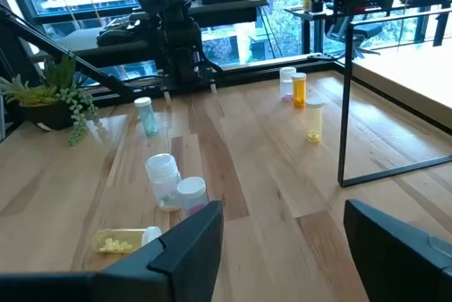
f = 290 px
Seen from behind a backlit sign showing this photo, does the pale yellow medicine bottle at pixel (313, 111) appear to the left or right of the white cap at pixel (192, 185)? Left.
Between the white cap at pixel (192, 185) and the pale yellow medicine bottle at pixel (313, 111), which would min() with key set to pixel x return, the pale yellow medicine bottle at pixel (313, 111) or the white cap at pixel (192, 185)? The white cap.
Subtracting the camera distance of the white cap at pixel (192, 185) from that of the pale yellow medicine bottle at pixel (313, 111), is the result negative or positive? Positive.
Someone ordered these by distance from the lens, farthest first: the white cap at pixel (192, 185), then the pale yellow medicine bottle at pixel (313, 111). Is that wrong or correct? Wrong.
If the picture were mirrored top-to-bottom, would the pale yellow medicine bottle at pixel (313, 111) then sit nearer the top edge than the white cap at pixel (192, 185)? No.
